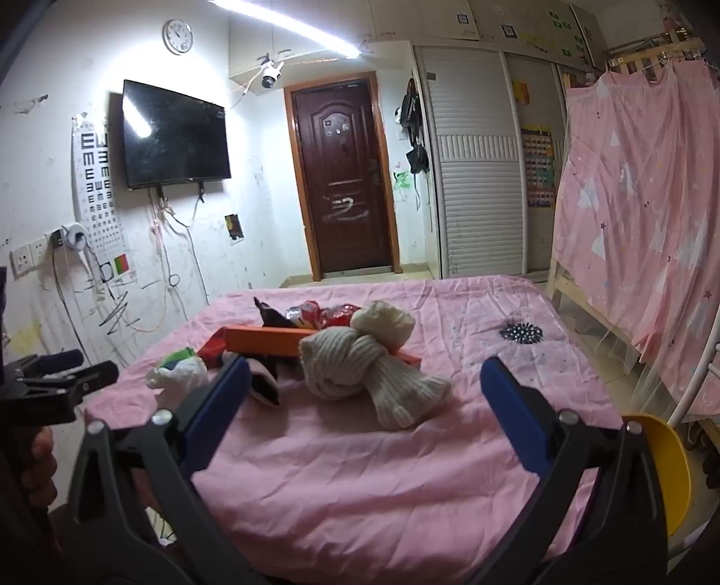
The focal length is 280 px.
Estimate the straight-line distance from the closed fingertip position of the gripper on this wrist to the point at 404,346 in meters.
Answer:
0.176

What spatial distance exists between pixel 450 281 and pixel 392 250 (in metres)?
2.338

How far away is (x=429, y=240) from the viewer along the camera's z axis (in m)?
2.419

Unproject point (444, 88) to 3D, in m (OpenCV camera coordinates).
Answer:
(0.594, -1.460, 1.633)

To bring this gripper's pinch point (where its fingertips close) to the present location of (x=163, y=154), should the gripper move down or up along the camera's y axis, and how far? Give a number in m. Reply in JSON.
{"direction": "up", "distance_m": 0.689}

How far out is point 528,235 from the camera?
198.6cm

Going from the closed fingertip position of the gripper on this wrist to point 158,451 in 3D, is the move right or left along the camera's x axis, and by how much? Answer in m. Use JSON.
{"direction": "left", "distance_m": 0.056}

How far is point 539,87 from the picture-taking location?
1.548 m

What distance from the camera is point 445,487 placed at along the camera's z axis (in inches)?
5.15

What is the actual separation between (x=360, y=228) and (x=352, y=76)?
1578mm

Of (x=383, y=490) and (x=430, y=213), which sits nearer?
(x=383, y=490)

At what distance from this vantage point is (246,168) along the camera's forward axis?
207.4 centimetres

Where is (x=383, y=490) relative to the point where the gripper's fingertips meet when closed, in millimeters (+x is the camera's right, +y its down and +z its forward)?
(10, 89, 5)

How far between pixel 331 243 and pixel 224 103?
1721 millimetres

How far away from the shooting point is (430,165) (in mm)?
1860

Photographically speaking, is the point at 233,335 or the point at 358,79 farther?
the point at 358,79

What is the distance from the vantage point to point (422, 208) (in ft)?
7.755

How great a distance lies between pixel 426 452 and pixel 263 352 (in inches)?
6.53

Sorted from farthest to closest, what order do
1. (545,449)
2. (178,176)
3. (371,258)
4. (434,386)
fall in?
(371,258)
(178,176)
(434,386)
(545,449)

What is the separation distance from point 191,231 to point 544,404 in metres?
1.699

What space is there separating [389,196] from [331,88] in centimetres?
129.8

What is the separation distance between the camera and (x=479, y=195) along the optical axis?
190.6 centimetres

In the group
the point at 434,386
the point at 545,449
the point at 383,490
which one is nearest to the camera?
the point at 545,449

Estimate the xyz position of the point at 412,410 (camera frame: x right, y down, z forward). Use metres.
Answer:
(0.035, 0.093, 0.186)

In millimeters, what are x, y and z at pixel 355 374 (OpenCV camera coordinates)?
(-7, 69, 205)

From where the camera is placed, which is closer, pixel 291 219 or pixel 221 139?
pixel 221 139

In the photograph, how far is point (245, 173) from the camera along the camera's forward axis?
6.721 ft
